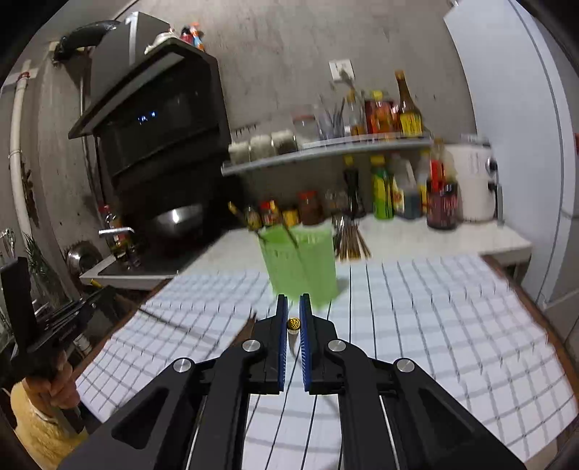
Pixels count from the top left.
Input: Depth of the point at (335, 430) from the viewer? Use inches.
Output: 7.4 in
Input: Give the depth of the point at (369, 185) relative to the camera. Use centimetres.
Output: 81.3 cm
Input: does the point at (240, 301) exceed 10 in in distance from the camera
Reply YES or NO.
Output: YES
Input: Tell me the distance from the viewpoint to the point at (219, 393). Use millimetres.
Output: 53 mm
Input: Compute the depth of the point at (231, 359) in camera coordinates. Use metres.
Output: 0.069 m
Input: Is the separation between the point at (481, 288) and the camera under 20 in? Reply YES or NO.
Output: YES
